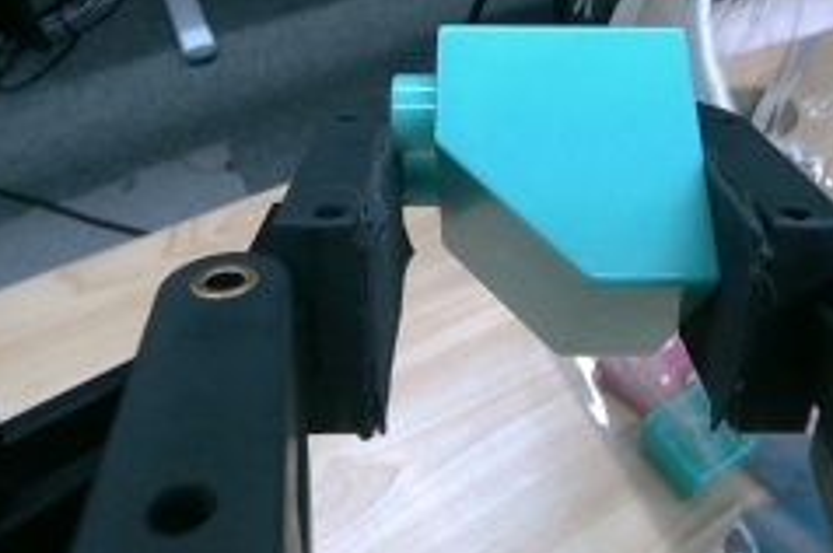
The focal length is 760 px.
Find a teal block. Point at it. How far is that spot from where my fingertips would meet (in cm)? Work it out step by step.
Where the fingertips would meet: pixel (516, 156), depth ≈ 10.8 cm
Teal block: pixel (579, 176), depth ≈ 9.9 cm
Ahead = object depth - fingertip depth = 9.9 - 10.8 = -0.9 cm
Right of the fingertips ≈ 0.8 cm
Down from the fingertips ≈ 0.3 cm
Total distance = √(ahead² + right² + down²) = √((-0.9)² + 0.8² + 0.3²) = 1.2 cm
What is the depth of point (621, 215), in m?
0.097
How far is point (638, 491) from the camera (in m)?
0.308
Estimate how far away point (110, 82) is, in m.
1.567
